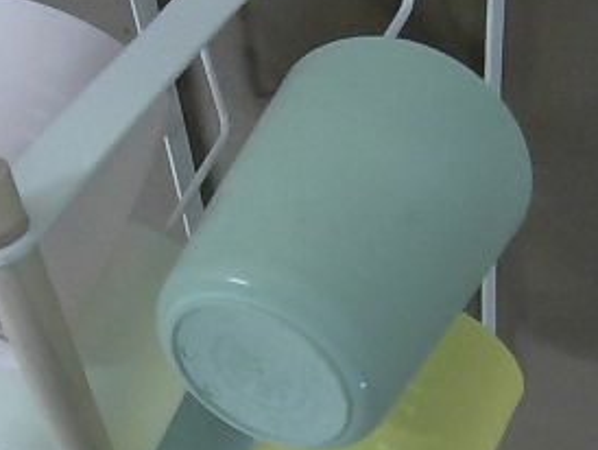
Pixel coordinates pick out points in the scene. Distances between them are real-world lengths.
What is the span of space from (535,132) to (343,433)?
16.2cm

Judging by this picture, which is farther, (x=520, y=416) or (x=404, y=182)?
(x=520, y=416)

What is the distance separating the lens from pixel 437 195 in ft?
0.75

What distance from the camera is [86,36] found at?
275 millimetres

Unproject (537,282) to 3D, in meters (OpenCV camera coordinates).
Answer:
(0.091, 0.022, 0.385)

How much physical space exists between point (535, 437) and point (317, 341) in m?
0.26

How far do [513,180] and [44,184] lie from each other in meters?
0.11

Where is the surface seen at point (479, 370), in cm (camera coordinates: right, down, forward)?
(5.2, 4.2, 29.0)

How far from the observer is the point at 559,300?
0.39 meters

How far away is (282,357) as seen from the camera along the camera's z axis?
215 mm

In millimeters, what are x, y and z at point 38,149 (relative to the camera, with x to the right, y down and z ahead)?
(-59, -17, 233)

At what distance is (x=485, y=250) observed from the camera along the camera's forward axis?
24.2 cm

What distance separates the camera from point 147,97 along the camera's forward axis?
0.25m

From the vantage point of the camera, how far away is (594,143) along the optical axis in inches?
13.40

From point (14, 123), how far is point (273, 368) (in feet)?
0.32

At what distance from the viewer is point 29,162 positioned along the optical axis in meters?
0.23

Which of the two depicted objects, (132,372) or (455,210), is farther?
(132,372)

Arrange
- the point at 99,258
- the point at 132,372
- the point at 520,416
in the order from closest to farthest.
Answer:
the point at 99,258, the point at 132,372, the point at 520,416

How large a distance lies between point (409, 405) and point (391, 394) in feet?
0.20

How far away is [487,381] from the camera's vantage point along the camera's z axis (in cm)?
29.2

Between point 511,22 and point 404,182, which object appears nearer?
point 404,182

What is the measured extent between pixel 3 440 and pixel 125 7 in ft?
0.56

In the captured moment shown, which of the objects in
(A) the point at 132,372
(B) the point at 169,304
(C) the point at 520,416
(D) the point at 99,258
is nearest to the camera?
(B) the point at 169,304
